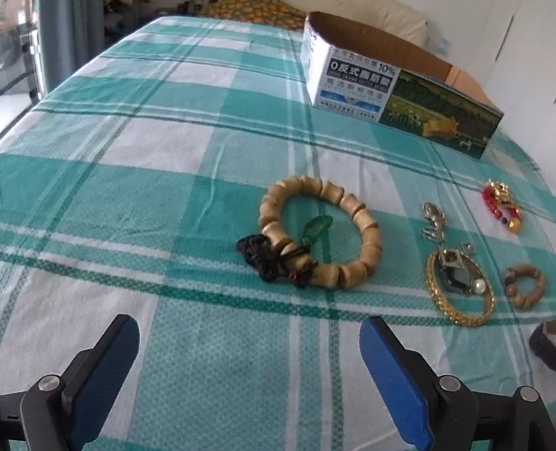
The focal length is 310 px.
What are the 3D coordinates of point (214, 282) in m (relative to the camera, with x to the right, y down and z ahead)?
(-0.033, 0.030, 0.160)

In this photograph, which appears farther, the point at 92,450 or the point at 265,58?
the point at 265,58

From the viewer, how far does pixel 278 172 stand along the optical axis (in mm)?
241

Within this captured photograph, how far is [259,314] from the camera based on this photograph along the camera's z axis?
6.07 inches

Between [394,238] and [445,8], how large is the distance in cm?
294.1

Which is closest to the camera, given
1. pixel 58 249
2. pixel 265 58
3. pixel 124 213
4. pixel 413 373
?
pixel 413 373

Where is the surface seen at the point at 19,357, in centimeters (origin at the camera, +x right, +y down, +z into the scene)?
(-12.1, 6.2, 9.9)

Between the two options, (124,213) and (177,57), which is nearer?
(124,213)

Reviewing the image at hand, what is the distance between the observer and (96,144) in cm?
21.6

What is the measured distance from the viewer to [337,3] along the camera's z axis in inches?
74.09

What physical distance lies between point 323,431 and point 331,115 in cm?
31.9

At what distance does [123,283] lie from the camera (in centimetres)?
14.5

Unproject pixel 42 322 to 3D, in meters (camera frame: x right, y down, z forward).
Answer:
(-0.115, 0.048, 0.115)

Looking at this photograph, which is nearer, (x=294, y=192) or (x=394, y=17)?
(x=294, y=192)

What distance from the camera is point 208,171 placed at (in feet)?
0.728

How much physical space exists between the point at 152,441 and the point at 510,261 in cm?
32.6

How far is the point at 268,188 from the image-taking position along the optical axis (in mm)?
225

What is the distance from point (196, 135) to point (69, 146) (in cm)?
11.0

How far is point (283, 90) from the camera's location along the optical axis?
1.199ft

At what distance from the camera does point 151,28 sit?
510 mm

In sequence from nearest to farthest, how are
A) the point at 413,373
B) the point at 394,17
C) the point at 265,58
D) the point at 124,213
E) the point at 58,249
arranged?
the point at 413,373
the point at 58,249
the point at 124,213
the point at 265,58
the point at 394,17

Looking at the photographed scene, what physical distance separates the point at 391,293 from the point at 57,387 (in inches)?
7.13

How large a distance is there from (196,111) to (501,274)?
1.070 ft
